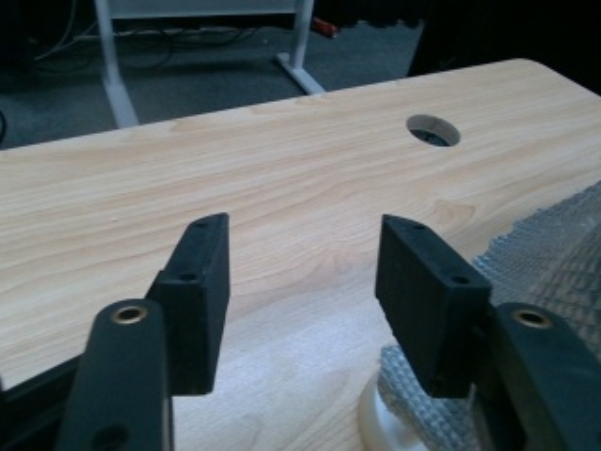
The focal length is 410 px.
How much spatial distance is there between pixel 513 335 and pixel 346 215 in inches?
8.83

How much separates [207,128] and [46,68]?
1.51 m

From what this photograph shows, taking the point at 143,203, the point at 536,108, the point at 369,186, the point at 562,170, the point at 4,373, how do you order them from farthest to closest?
the point at 536,108 → the point at 562,170 → the point at 369,186 → the point at 143,203 → the point at 4,373

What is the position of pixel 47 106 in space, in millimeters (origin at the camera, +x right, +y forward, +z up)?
(-855, 1304, 405)

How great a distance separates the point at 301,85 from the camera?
166.6cm

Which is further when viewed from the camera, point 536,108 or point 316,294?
point 536,108

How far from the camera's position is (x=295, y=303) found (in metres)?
0.23

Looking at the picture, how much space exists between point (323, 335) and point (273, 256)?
0.06 metres

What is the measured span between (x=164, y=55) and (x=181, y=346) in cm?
182.7

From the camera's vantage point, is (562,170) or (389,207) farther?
(562,170)

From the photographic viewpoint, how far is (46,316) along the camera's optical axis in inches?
7.79

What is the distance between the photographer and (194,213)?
26.3 centimetres

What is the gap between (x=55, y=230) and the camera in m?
0.23

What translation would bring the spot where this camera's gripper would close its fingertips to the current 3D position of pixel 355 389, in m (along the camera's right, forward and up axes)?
(0.027, 0.090, -0.073)

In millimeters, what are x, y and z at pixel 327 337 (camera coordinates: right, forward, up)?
(14, 221, -60)

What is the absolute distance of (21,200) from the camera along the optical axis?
245 millimetres

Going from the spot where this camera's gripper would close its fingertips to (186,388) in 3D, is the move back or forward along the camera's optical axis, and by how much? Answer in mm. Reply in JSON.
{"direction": "back", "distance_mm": 36}

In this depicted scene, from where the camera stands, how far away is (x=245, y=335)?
8.36 inches

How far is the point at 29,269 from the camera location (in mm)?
213

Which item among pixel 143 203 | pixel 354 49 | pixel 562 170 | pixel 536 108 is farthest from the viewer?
pixel 354 49

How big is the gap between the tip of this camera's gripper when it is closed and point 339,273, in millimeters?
141

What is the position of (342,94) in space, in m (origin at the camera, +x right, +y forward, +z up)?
(0.040, 0.397, 0.126)

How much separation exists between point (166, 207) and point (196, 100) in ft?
4.35

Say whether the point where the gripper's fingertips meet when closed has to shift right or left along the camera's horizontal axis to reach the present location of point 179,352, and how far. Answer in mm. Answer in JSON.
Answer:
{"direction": "left", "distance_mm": 22}

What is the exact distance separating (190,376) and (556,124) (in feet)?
1.53

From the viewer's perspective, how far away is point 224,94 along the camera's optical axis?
1.53 m

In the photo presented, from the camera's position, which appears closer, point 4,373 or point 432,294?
point 432,294
